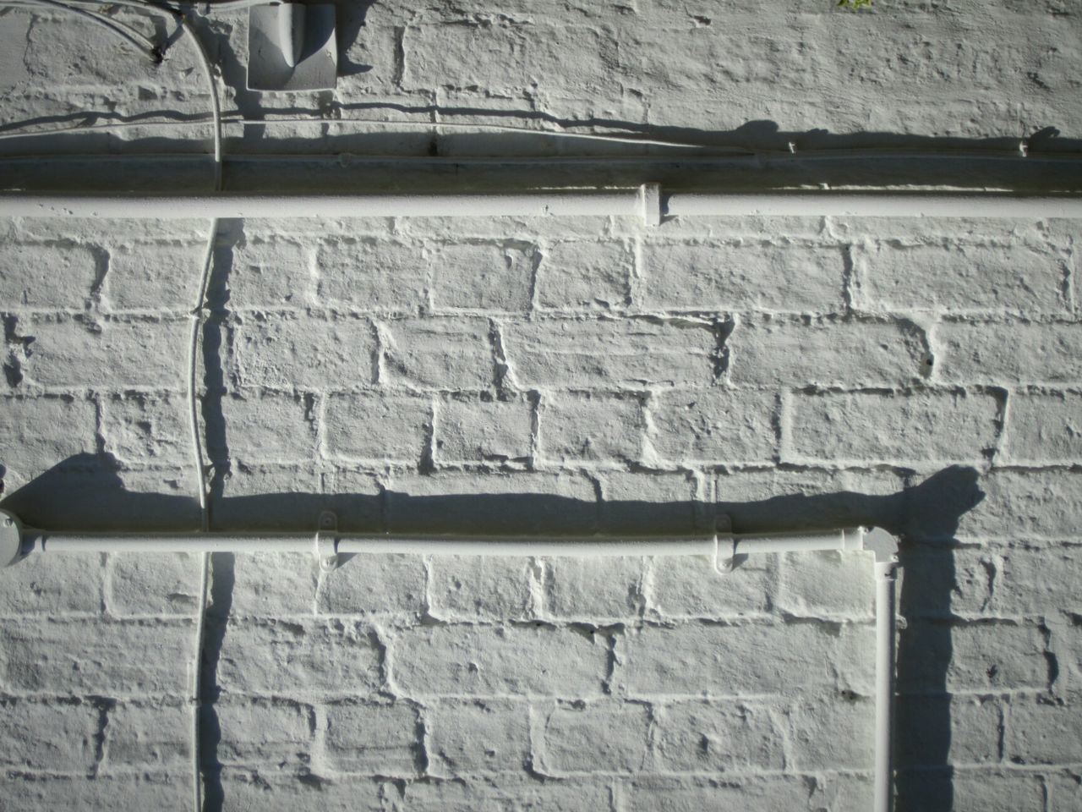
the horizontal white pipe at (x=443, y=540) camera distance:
103.3 cm
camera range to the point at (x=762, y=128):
105.0 cm
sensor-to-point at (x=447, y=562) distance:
106.4 cm
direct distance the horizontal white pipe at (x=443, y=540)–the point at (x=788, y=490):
35.8 cm
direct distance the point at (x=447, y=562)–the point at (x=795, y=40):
64.4 cm
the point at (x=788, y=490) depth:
105.7 cm
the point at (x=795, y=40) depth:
104.7 cm
